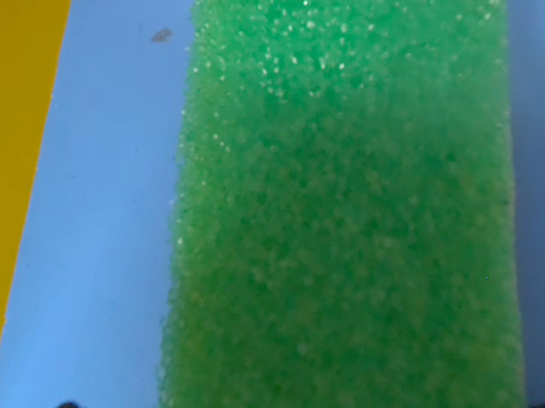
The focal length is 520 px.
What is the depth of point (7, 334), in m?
0.14
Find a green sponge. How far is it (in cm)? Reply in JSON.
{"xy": [346, 190], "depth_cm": 10.0}
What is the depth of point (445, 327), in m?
0.09
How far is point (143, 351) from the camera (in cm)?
12.4
